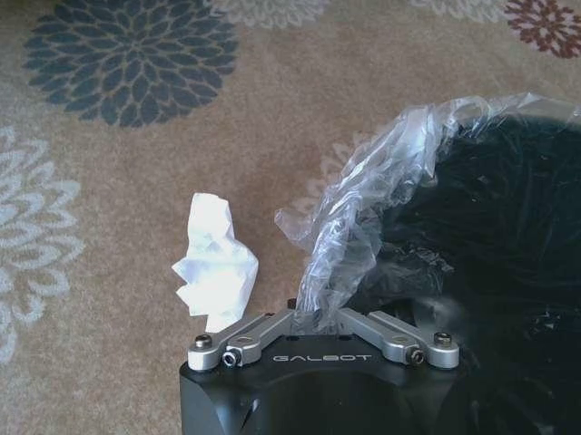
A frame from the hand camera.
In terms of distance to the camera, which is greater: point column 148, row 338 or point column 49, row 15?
point column 49, row 15
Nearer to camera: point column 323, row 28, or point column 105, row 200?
point column 105, row 200
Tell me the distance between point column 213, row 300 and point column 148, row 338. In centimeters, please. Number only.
10.2
